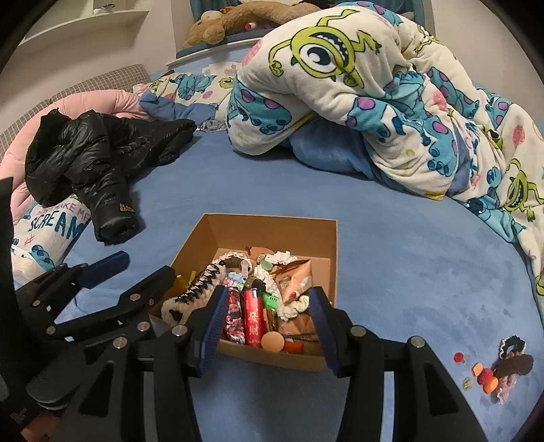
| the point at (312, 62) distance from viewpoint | 28.7 cm |
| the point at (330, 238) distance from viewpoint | 28.6 cm |
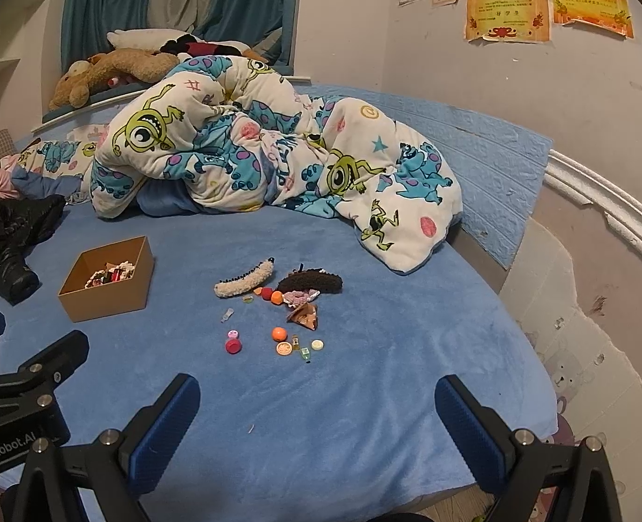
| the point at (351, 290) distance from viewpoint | 56.9 cm |
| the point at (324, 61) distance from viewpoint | 119.6 cm |
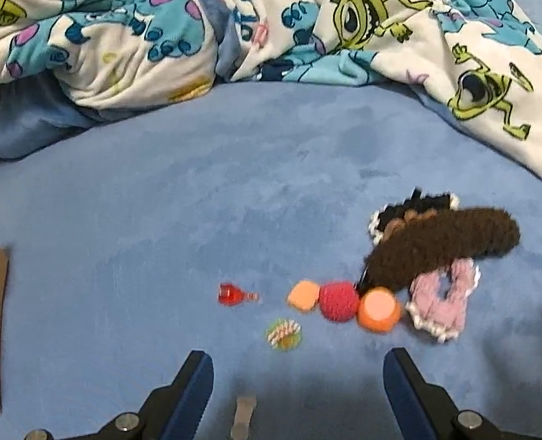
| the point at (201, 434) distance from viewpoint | 14.4 cm |
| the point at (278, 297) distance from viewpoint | 20.5 cm |
